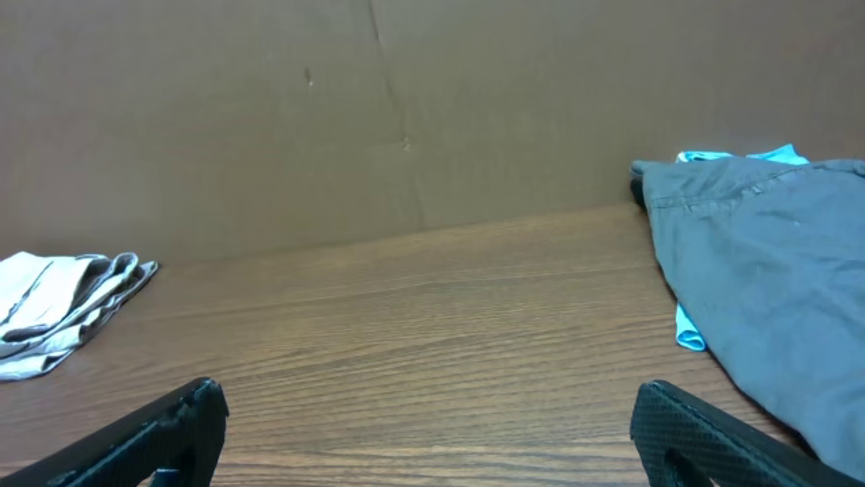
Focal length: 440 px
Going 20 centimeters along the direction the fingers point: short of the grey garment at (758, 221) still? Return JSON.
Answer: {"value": true}
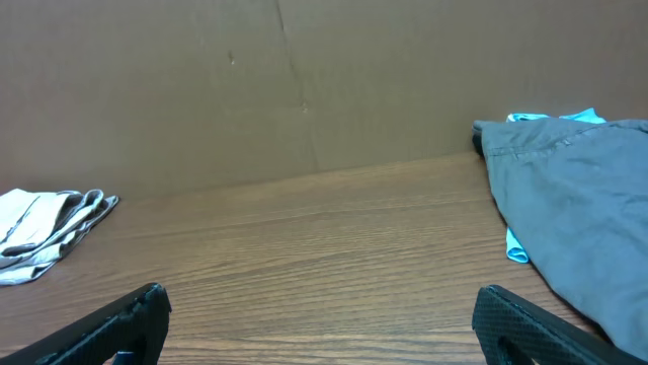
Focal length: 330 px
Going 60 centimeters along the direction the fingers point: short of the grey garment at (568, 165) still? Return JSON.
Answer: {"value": false}
